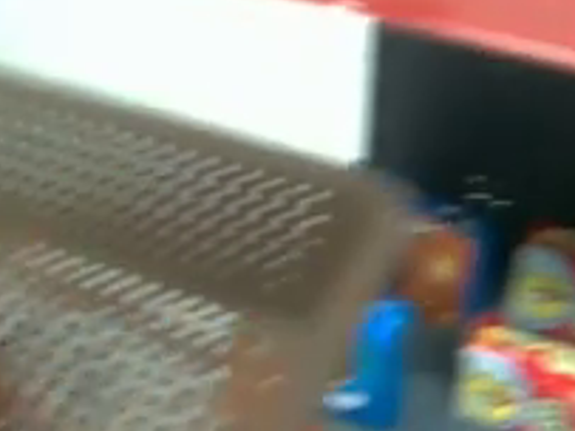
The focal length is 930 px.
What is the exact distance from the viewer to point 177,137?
0.389m

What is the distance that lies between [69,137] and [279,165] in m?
0.098

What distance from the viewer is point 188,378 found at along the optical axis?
1.259ft

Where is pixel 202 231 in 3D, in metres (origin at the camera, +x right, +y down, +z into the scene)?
(-0.037, 0.007, 0.401)

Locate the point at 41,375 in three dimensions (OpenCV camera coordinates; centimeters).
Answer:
(-10.5, 6.8, 38.7)

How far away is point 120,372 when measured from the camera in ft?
1.269

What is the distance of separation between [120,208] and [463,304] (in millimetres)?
396

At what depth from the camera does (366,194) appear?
14.46 inches

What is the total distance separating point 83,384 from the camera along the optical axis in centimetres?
38.3

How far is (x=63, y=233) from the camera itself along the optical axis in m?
0.429

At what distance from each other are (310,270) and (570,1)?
0.164 m

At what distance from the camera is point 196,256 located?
407 mm

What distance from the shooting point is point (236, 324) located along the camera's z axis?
40.3 centimetres

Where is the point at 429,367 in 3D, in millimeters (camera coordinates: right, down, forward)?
(115, 125, 759)

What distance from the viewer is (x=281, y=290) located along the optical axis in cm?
39.7
